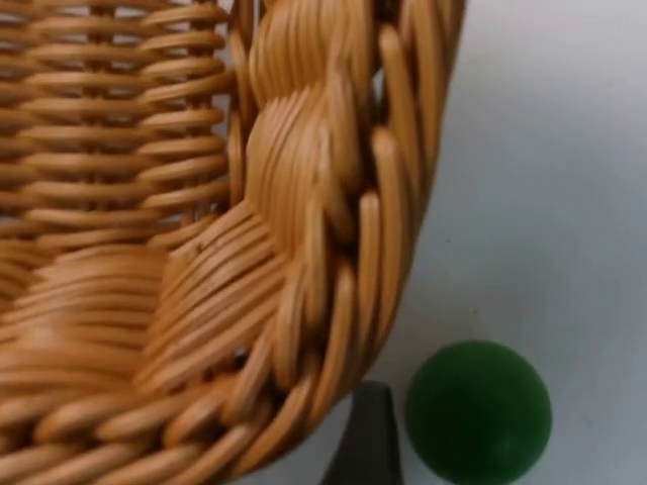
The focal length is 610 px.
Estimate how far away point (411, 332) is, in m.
0.21
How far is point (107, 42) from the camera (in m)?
0.18
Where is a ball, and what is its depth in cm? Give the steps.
Location: (477, 410)
Opposite edges: (404, 412), (551, 412)
Span in the image = 551 - 404 = 147 px
Actual span ~ 4.3 cm
Depth = focal length * actual span / span in the image = 610 * 4.3 / 147 = 17.8 cm
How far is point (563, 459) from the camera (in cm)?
20.8
